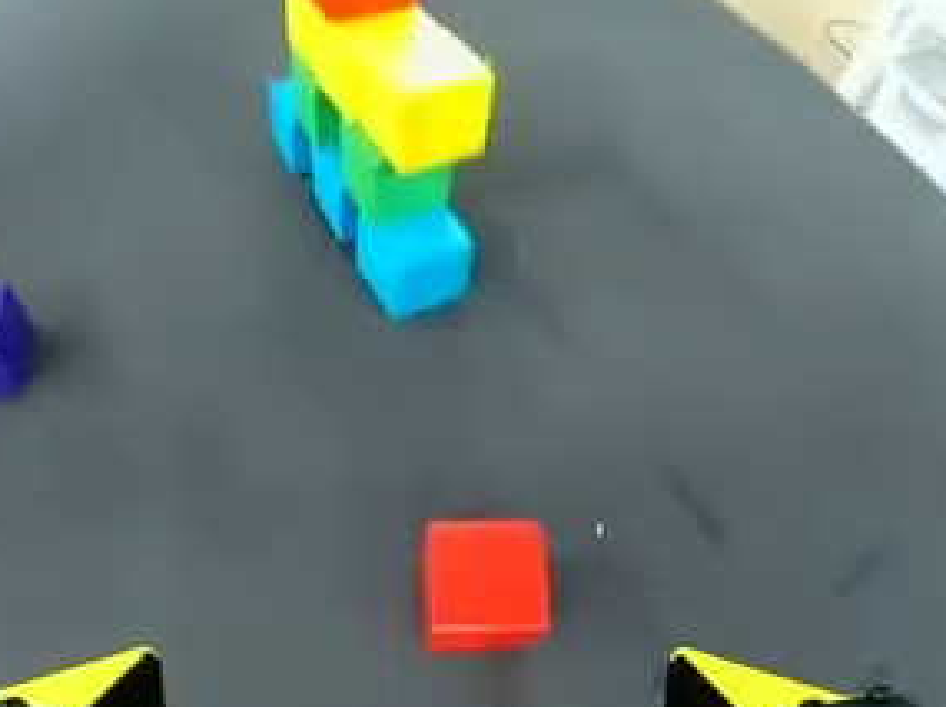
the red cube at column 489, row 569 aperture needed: 1.2 inches
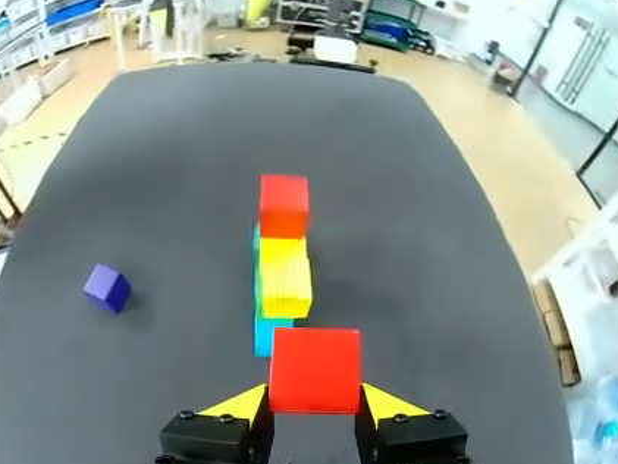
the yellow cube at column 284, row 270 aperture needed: 1.3 inches
